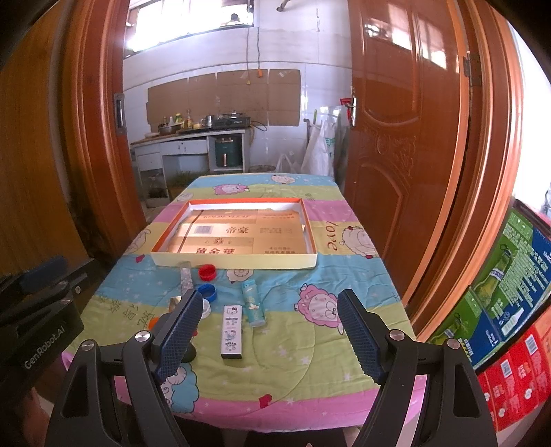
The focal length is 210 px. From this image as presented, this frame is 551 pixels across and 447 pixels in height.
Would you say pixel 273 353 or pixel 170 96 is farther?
pixel 170 96

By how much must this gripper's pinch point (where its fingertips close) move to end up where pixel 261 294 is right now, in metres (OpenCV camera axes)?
(-0.017, 0.052, 0.180)

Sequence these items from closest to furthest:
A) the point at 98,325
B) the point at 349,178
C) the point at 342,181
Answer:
1. the point at 98,325
2. the point at 349,178
3. the point at 342,181

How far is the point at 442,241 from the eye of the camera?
1.616 ft

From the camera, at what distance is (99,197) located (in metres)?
0.32

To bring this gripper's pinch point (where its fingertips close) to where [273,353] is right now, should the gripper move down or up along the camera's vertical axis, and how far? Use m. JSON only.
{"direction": "down", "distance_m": 0.107}

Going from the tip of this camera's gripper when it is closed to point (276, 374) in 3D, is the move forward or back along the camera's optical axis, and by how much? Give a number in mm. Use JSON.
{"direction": "forward", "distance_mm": 77}

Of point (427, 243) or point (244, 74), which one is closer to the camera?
point (427, 243)

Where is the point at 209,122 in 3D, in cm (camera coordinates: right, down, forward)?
(-66.1, -121.3, 197.7)

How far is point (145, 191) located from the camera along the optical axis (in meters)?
2.05

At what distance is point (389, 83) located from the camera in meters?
0.58

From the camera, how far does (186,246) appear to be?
1.344 feet

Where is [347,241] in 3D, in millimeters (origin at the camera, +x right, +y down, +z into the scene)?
(160, 13, 428)

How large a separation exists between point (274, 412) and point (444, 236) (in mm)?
634

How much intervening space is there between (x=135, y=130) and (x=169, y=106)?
587mm

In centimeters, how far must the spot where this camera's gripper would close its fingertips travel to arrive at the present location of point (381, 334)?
7.2

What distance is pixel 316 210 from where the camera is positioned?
1.803 feet

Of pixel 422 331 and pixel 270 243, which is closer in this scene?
pixel 270 243

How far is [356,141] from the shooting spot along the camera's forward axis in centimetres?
102.1

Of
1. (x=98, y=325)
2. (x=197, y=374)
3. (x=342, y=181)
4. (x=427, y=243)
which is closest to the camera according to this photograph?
(x=197, y=374)

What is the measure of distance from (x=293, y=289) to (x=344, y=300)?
8.89 inches

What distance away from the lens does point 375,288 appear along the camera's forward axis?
316 millimetres

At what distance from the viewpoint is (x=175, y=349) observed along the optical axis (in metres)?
0.07

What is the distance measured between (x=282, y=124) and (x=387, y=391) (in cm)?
237.1

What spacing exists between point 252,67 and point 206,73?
0.51m

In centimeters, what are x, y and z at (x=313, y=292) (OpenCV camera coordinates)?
(6.4, 8.7, 31.6)

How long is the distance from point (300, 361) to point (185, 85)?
2.63m
